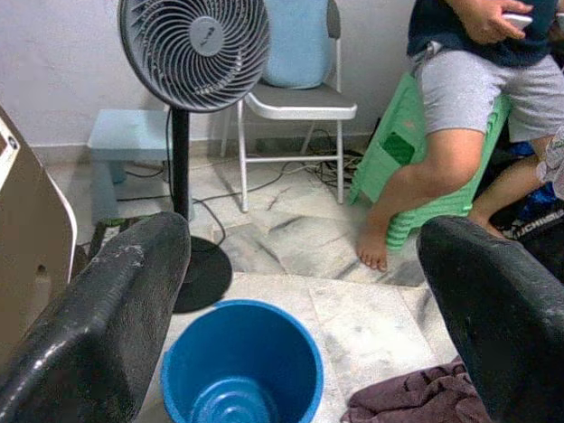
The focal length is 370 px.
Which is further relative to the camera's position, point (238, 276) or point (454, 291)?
point (238, 276)

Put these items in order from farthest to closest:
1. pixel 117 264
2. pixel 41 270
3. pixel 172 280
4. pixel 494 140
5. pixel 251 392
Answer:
pixel 494 140 > pixel 251 392 > pixel 41 270 > pixel 172 280 > pixel 117 264

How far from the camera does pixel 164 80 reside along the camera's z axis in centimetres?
62.6

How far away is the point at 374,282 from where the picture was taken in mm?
1155

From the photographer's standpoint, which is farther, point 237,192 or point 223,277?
point 237,192

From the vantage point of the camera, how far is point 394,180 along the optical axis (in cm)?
106.8

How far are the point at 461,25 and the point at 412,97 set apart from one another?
0.259 m

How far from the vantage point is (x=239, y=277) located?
107.9 centimetres

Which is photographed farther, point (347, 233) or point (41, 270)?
point (347, 233)

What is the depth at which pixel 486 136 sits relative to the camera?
1174 mm

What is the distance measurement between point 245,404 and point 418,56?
102.1cm

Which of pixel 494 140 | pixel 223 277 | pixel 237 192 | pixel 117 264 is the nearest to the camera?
pixel 117 264

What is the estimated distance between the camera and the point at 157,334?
0.081 meters

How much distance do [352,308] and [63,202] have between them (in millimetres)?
831

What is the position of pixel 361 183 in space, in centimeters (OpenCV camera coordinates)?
(30.2, -10.5, 141.2)

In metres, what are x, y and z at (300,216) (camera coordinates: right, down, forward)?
(0.068, 0.019, 1.357)

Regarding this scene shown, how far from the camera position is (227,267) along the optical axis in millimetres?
1081

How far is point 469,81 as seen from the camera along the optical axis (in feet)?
3.073

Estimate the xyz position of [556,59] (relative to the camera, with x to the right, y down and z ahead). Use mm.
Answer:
(820, -456, 1097)

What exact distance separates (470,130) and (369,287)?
0.529m

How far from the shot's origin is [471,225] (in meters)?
0.090

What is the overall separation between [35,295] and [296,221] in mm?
1052

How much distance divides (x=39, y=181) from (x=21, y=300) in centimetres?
14.3
